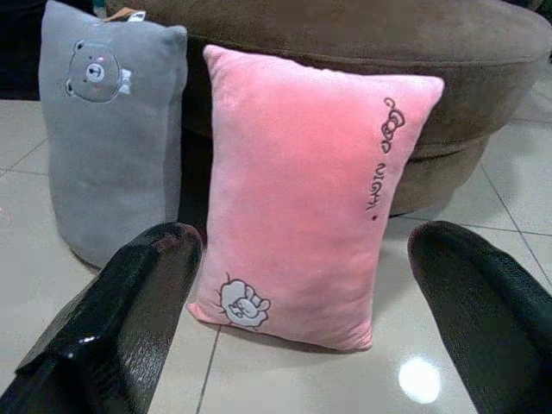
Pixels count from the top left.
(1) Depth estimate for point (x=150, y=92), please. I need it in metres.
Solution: approximately 0.459 m
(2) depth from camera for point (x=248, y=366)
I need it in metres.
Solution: approximately 0.513 m
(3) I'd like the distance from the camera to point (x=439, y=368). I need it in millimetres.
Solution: approximately 528 mm
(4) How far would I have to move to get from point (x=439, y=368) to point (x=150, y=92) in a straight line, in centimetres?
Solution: approximately 56.7 cm
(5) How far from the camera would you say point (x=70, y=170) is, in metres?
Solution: approximately 0.512 m
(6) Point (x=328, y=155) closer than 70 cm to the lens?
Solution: yep
